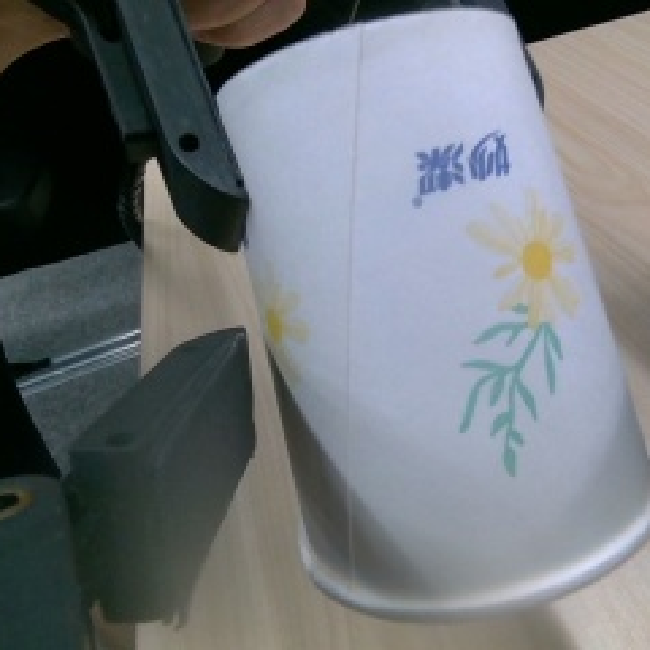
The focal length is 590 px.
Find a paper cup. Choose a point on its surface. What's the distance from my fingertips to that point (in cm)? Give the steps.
Where the fingertips would meet: at (459, 369), depth ≈ 11.2 cm
Paper cup: at (480, 480), depth ≈ 7.1 cm
Forward = object depth − fingertip depth = 7.1 − 11.2 = -4.1 cm
Right of the fingertips ≈ -0.1 cm
Down from the fingertips ≈ 1.1 cm
Total distance = √(forward² + right² + down²) = √((-4.1)² + (-0.1)² + 1.1²) = 4.2 cm
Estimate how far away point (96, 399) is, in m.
1.264
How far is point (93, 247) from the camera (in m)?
1.482
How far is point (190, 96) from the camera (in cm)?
7.5
